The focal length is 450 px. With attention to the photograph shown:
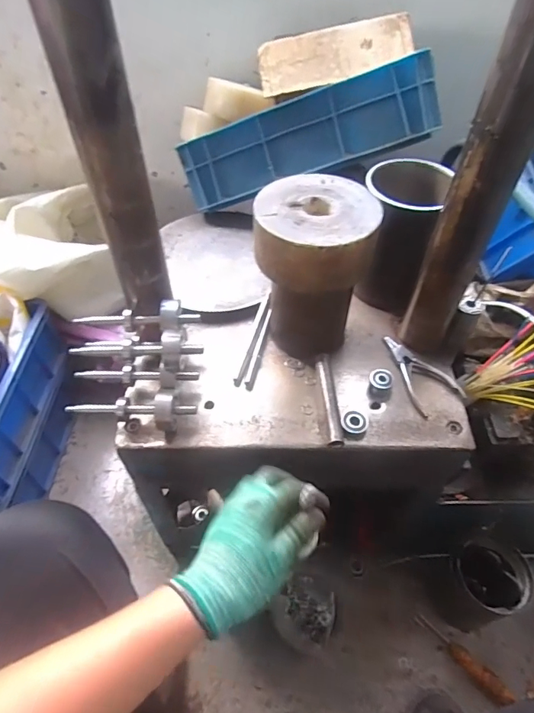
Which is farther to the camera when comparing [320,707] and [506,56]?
[320,707]

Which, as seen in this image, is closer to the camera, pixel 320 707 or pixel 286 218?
pixel 286 218

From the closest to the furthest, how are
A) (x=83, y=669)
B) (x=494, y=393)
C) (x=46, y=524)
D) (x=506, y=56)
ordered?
(x=83, y=669) < (x=506, y=56) < (x=46, y=524) < (x=494, y=393)

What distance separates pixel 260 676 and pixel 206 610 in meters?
0.547

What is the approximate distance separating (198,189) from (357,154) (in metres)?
0.282

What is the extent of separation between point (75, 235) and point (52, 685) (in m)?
0.930

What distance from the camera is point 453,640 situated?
79.9 centimetres

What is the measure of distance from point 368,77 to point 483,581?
32.87 inches

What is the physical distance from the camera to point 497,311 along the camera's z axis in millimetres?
827

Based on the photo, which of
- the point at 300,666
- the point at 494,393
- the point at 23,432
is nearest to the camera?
the point at 494,393

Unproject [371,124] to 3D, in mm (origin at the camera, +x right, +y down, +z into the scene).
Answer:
(168, -373, 717)

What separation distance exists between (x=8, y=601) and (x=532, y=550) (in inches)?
35.66

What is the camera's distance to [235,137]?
0.746 meters

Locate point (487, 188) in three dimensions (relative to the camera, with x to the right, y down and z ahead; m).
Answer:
(0.232, -0.178, 0.471)

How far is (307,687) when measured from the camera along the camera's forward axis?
770 millimetres

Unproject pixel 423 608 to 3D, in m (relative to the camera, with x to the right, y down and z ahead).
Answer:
(0.293, 0.470, 0.835)

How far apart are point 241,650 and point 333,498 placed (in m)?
0.319

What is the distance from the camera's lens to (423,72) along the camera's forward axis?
2.222 feet

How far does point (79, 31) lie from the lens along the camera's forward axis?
36.6 cm

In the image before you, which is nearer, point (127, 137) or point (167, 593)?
point (167, 593)

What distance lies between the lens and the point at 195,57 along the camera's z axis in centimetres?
88.9

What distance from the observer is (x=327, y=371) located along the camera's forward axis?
0.617 meters

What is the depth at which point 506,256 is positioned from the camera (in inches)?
31.92
